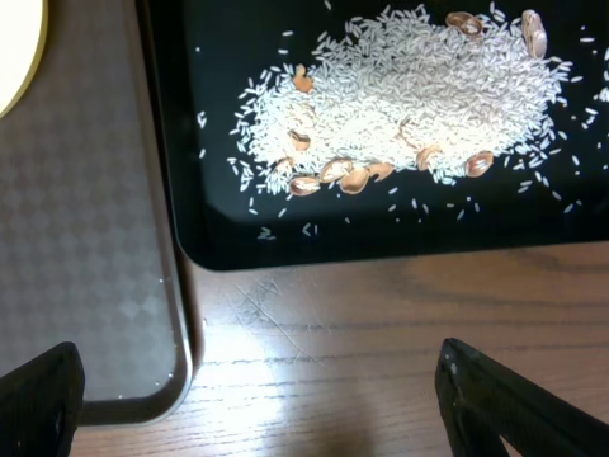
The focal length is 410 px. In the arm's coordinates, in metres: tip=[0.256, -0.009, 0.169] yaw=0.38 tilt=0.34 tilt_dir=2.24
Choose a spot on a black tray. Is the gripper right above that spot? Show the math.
Black tray: pixel (234, 29)
Where the gripper would land: (279, 255)
Offset right in the picture ≈ -0.031 m
Offset up in the picture ≈ 0.141 m
Picture right, in the arm's axes = (cos(yaw), sin(yaw)) = (cos(0.38), sin(0.38)) = (0.929, 0.371)
Picture up, in the arm's axes = (-sin(yaw), cos(yaw)) = (-0.371, 0.929)
Move = offset right × picture right + offset up × picture up = -0.031 × (0.929, 0.371) + 0.141 × (-0.371, 0.929) = (-0.081, 0.119) m
Goal = tip + move = (0.256, -0.009) + (-0.081, 0.119) = (0.175, 0.110) m
Distance to move = √((-0.081)² + 0.119²) = 0.144 m
Lined up (within 0.02 m)? 0.144 ≥ 0.02, so no
